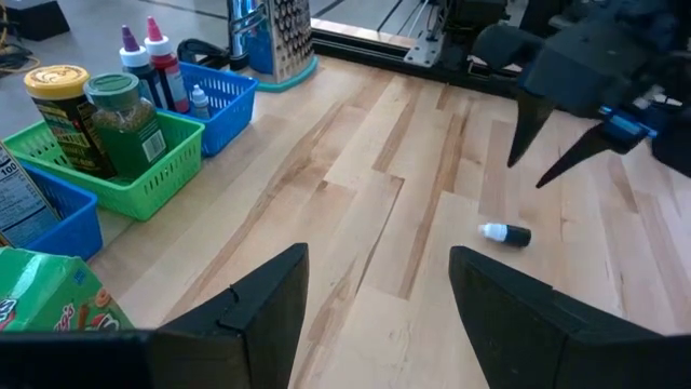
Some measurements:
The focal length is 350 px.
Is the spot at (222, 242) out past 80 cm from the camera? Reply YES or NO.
NO
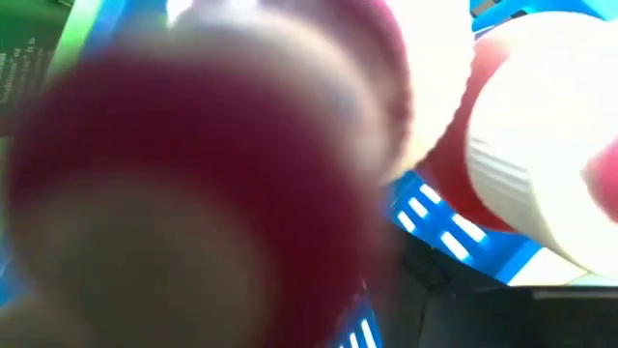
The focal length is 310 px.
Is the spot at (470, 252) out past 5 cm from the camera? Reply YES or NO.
YES
